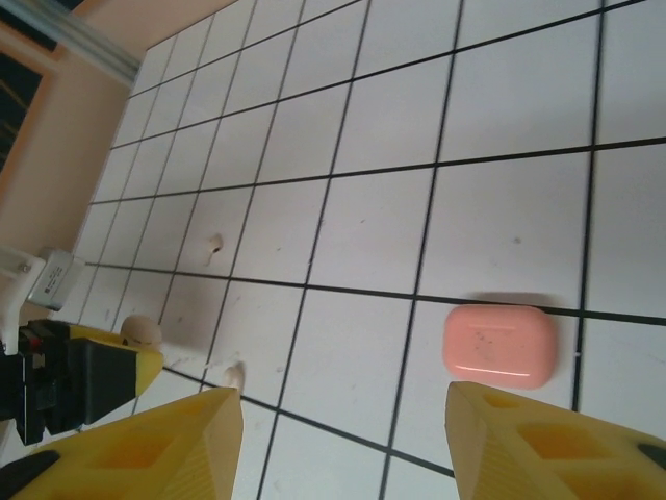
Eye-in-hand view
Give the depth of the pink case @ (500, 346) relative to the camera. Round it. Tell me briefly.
The z-distance from the camera to the pink case @ (500, 346) is 22 cm.
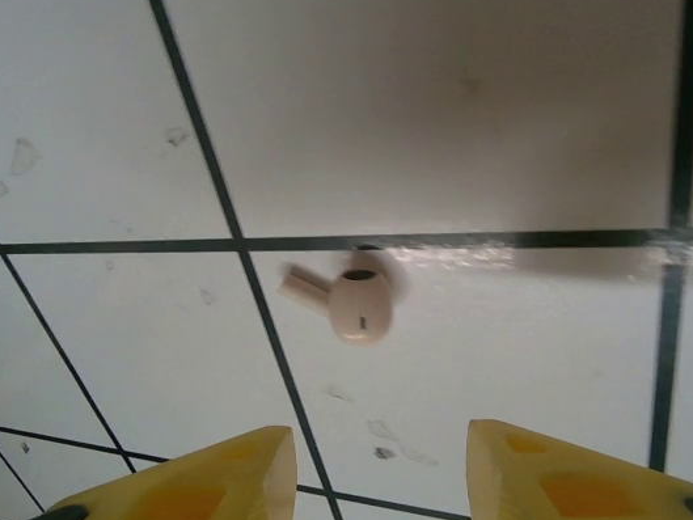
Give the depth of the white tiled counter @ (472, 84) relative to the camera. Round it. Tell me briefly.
The z-distance from the camera to the white tiled counter @ (472, 84) is 9 cm.
